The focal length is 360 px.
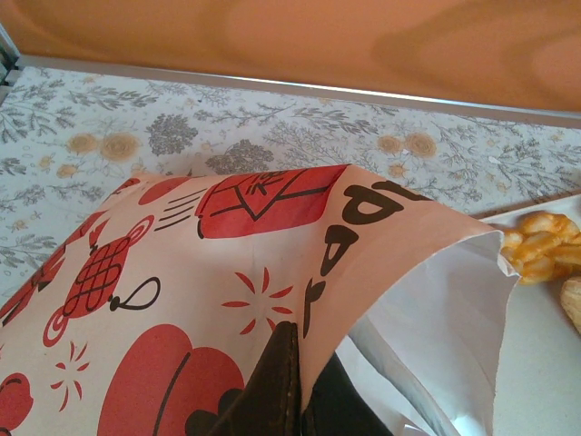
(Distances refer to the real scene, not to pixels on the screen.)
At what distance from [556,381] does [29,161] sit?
56.4 cm

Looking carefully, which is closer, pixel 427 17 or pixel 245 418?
pixel 245 418

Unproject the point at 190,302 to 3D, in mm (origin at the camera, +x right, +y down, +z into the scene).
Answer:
(-44, 37, 153)

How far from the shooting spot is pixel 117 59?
0.479 m

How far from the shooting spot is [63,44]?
464mm

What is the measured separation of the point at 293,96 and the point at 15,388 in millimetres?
399

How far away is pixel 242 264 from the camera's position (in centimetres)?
15.5

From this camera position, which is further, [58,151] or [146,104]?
[146,104]

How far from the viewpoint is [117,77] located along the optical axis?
446mm

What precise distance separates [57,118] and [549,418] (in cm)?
58.0

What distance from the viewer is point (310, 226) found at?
0.139 metres

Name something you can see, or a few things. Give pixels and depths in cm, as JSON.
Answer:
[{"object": "paper bag", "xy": [227, 272], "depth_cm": 15.6}]

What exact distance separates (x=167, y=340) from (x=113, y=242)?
8.3 cm

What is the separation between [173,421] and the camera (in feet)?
0.413

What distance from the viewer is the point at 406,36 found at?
16.93 inches

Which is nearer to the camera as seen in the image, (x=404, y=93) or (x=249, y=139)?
(x=249, y=139)

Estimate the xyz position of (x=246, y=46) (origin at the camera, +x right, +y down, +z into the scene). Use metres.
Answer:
(-0.057, -0.218, 0.452)

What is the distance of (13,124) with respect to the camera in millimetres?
398
